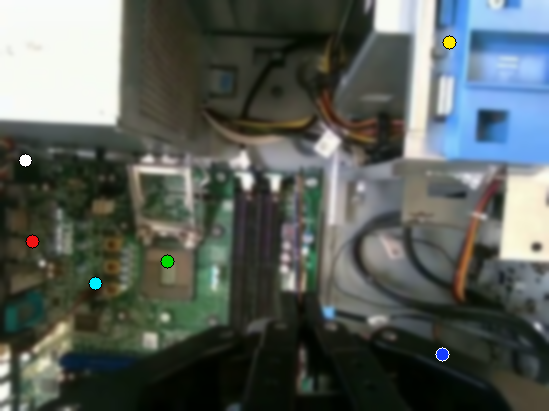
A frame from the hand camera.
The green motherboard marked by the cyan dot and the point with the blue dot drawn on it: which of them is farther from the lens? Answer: green motherboard marked by the cyan dot
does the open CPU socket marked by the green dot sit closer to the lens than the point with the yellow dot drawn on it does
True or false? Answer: false
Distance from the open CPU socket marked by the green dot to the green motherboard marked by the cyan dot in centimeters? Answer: 6.3
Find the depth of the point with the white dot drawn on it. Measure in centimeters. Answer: 25.6
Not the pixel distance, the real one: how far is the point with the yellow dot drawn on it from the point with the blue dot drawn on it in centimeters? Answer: 10.2
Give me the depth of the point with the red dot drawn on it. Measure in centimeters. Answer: 27.4
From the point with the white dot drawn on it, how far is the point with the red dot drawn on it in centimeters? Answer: 6.6
